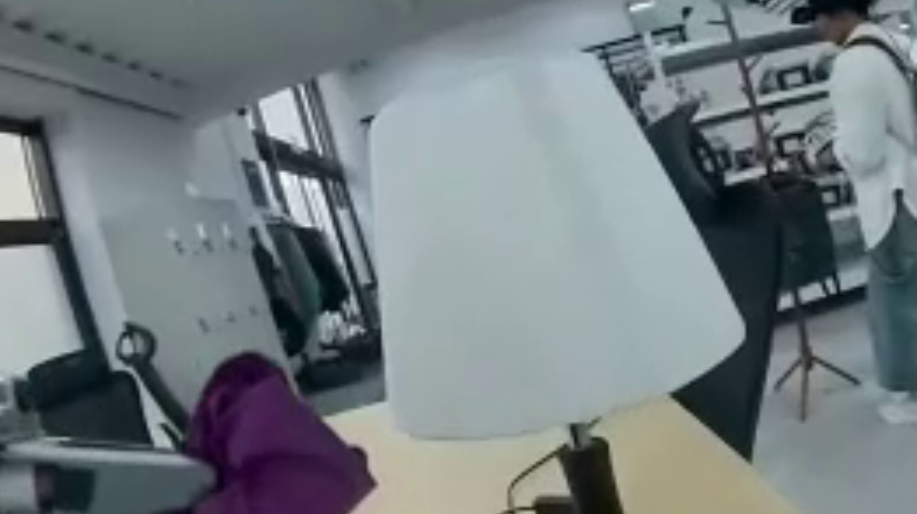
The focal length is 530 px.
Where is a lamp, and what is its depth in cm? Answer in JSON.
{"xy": [547, 274], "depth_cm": 22.0}
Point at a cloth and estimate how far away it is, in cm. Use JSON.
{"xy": [292, 480], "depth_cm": 24.6}
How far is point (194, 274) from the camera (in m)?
2.898
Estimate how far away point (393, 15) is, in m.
3.454
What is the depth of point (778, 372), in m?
2.420
